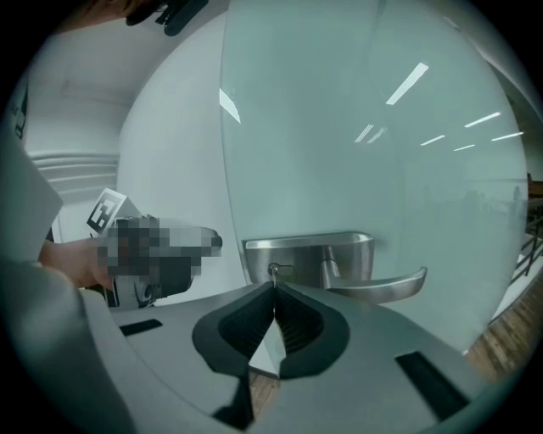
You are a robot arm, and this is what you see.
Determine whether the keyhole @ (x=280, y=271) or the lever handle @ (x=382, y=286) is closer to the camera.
the lever handle

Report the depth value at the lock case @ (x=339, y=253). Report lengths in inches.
5.7in

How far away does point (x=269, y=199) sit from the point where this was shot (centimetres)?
17.3cm

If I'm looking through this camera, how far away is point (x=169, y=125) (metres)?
0.204m

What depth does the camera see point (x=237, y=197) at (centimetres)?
18.2cm

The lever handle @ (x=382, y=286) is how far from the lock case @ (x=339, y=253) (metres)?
0.065m

